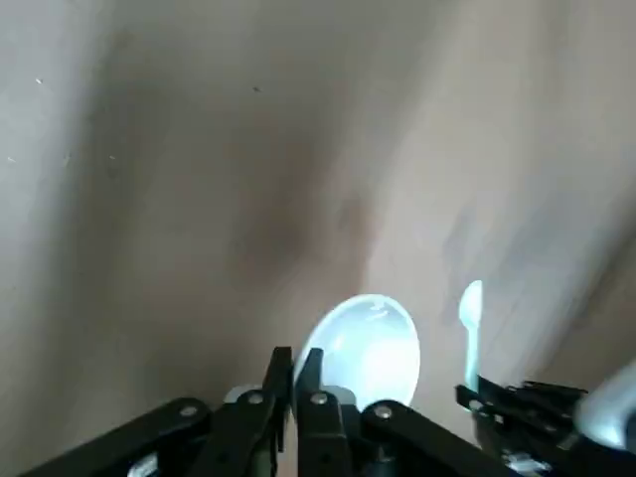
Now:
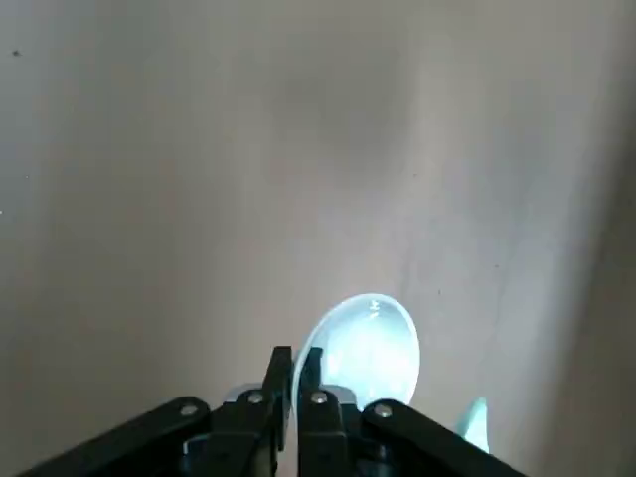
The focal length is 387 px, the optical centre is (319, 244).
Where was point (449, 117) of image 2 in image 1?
[515, 184]
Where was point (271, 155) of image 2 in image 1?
[387, 187]
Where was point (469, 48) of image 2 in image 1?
[546, 135]
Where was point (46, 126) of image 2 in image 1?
[255, 139]
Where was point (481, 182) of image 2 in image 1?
[520, 235]
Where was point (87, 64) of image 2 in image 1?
[295, 102]
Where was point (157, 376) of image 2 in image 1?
[263, 323]
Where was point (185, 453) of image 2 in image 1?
on the gripper
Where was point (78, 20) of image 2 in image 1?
[299, 72]
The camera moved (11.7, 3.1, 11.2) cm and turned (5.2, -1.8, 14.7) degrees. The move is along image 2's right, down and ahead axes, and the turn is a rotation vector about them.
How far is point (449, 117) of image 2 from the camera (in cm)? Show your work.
In image 1: (515, 184)
Lens distortion: small
With the camera's turn undone = (515, 184) rotated by (-5.2, 1.8, -14.7) degrees = (510, 169)
Shift in x = 510 - 449 = 61 px
Pixels from centre = 510 - 319 = 191 px
Depth = (focal length * move right - pixels from centre * move ahead) / shift = (387 * 11.7 - 191 * 11.2) / 61 = (4527.9 - 2139.2) / 61 = 2388.7 / 61 = 39.2 cm
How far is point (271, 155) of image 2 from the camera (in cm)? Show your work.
In image 1: (387, 187)
Lens distortion: small
With the camera's turn undone = (387, 187) rotated by (-5.2, 1.8, -14.7) degrees = (386, 205)
Shift in x = 386 - 271 = 115 px
Pixels from centre = 386 - 319 = 67 px
Depth = (focal length * move right - pixels from centre * move ahead) / shift = (387 * 11.7 - 67 * 11.2) / 115 = (4527.9 - 750.4) / 115 = 3777.5 / 115 = 32.8 cm
